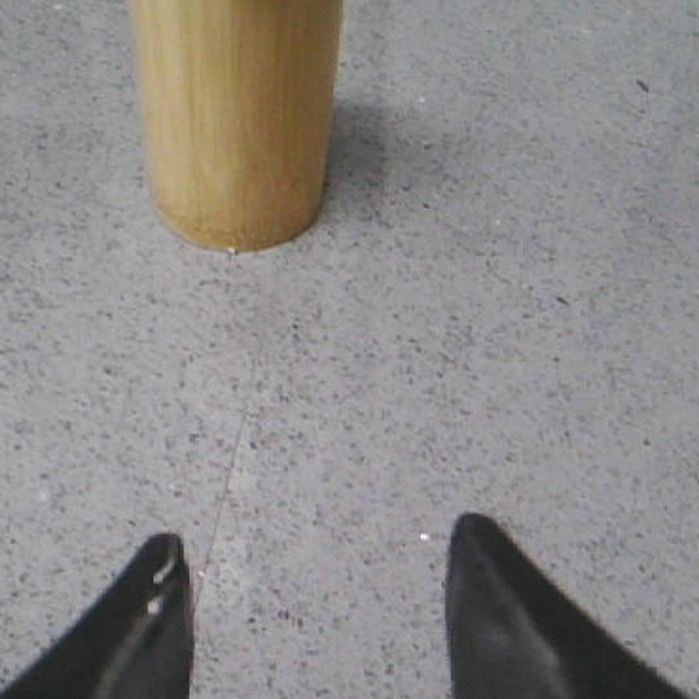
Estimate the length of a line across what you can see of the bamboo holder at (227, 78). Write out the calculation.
Physical size ≈ 7.6 cm
Edges: (139, 78), (334, 78)
Size in the image = 334 - 139 = 195 px
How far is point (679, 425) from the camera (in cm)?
36.7
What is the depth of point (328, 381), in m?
0.368
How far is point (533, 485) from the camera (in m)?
0.345
